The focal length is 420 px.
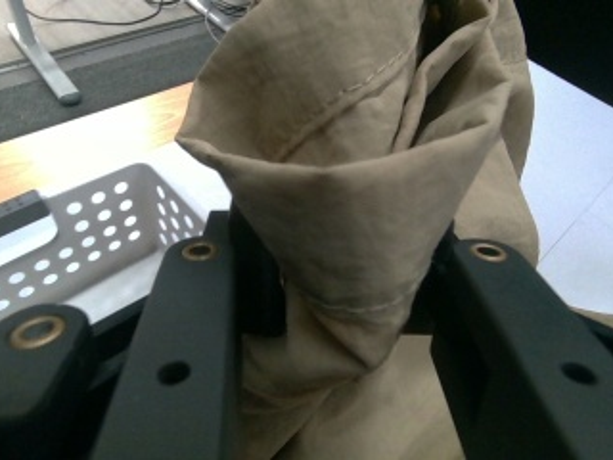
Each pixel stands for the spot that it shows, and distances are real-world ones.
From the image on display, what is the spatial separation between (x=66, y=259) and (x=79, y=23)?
1797 mm

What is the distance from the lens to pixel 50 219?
0.775 ft

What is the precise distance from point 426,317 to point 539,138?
49.8 centimetres

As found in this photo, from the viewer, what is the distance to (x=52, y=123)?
126.5cm

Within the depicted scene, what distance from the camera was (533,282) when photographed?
7.4 cm

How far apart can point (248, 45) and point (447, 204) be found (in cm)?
4.9

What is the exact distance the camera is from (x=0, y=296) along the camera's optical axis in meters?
0.238

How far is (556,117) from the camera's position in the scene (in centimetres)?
54.1

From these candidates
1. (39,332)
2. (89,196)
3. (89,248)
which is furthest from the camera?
(89,248)

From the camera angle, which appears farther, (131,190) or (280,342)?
(131,190)

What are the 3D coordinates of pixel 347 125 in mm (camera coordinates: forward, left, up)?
(81, -8, 20)

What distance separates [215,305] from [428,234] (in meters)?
0.039

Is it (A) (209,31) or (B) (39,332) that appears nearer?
(B) (39,332)

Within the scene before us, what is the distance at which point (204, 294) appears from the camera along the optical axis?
70 mm

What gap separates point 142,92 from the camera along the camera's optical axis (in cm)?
144.5

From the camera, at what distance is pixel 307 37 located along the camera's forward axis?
0.078m

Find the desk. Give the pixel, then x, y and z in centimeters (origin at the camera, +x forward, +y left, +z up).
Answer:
[2,173], at (35.1, 26.5, 4.9)

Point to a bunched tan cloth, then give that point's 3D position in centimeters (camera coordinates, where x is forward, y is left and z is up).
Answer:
[366,173], at (6.2, -0.9, 0.8)

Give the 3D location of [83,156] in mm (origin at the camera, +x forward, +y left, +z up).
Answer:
(379, 208, 69)

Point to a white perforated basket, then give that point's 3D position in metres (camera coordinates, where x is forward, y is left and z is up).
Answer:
(60, 250), at (0.249, 0.151, -0.012)
